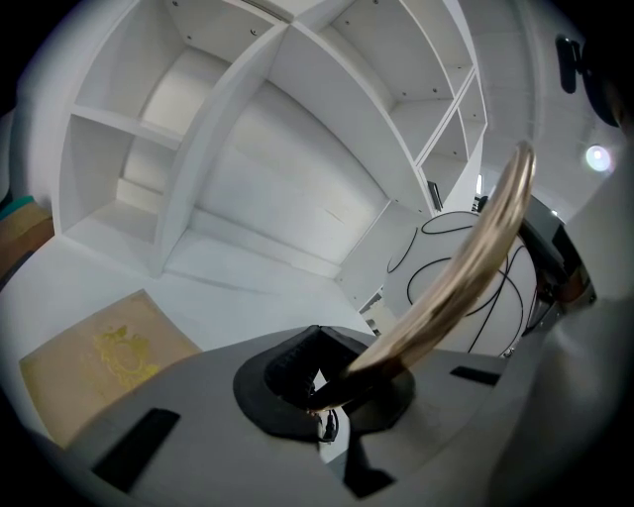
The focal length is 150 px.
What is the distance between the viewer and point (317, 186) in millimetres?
504

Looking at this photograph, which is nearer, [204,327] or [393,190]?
[204,327]

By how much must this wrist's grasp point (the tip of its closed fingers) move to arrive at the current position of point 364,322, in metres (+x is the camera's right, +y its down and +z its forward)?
(0.189, 0.244, 0.477)

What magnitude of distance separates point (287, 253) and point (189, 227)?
1.201ft

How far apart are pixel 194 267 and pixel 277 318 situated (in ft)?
0.787

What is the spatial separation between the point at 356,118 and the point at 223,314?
524mm

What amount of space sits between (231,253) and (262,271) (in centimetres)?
11.4

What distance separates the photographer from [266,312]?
0.343 meters

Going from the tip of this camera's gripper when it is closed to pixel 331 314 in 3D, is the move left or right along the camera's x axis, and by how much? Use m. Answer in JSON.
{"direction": "right", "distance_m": 0.040}

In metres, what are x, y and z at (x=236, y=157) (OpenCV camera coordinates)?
(-0.231, -0.270, 0.352)

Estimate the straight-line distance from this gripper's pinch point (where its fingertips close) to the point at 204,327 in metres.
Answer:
0.251

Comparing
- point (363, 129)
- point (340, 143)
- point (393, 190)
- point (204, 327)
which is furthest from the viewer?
point (393, 190)

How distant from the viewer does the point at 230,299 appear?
12.00 inches

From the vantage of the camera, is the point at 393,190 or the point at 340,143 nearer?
the point at 340,143

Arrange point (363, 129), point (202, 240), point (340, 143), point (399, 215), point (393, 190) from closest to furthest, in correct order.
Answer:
point (363, 129) < point (202, 240) < point (340, 143) < point (393, 190) < point (399, 215)

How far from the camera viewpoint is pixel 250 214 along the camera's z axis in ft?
1.507

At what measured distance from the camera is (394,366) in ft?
0.172

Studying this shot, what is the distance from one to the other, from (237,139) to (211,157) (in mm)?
92

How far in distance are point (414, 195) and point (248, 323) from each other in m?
0.614

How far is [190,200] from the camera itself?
29.9 centimetres

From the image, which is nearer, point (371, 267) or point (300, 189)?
point (300, 189)

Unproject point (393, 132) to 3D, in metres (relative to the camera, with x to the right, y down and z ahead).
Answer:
(0.160, -0.254, 0.244)

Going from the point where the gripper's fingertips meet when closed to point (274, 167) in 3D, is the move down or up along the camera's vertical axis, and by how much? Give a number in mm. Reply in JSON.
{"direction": "up", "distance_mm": 314}

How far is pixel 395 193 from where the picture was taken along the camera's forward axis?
0.552 meters

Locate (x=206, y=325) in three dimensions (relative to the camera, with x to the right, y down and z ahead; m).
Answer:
(-0.204, 0.134, 0.222)

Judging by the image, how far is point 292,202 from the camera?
0.500 metres

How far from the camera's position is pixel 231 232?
18.03 inches
